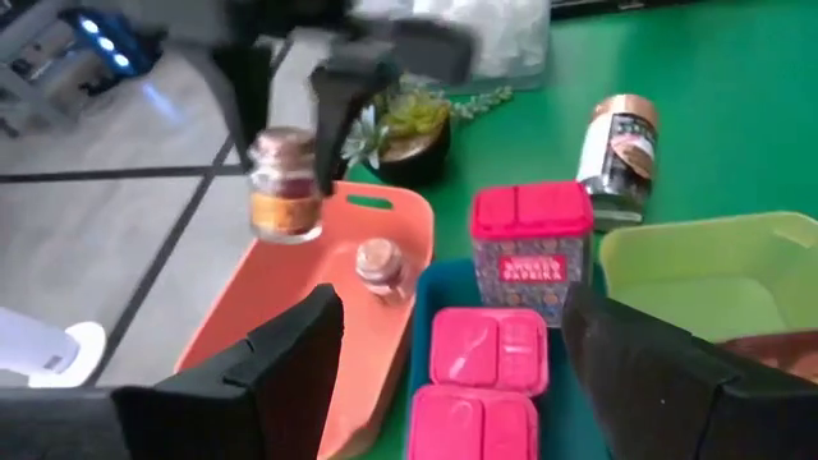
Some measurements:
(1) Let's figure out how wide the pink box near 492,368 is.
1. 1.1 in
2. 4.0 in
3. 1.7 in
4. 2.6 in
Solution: 3. 1.7 in
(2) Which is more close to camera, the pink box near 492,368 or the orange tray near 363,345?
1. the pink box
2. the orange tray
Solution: 1. the pink box
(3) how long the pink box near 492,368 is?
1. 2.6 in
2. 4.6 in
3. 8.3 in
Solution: 1. 2.6 in
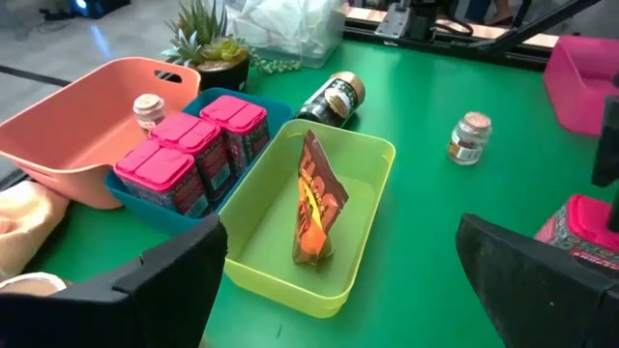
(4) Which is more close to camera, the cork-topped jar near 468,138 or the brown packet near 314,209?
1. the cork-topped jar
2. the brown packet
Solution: 2. the brown packet
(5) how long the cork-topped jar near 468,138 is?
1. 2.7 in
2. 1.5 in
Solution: 1. 2.7 in
